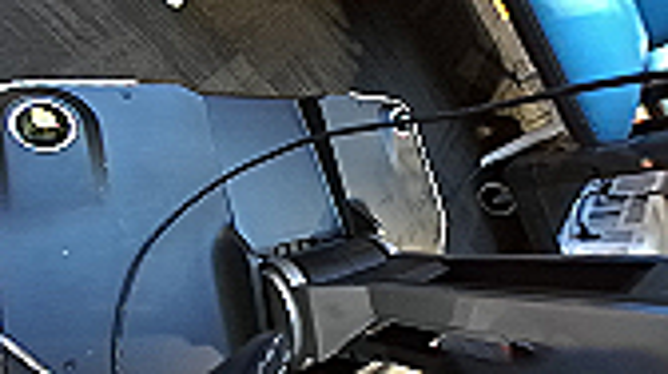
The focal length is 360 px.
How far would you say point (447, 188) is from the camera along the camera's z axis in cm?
126.4

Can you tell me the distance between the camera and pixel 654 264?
221 millimetres

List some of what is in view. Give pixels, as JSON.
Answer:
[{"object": "blue sofa", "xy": [586, 49]}]

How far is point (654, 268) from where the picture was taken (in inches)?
8.62
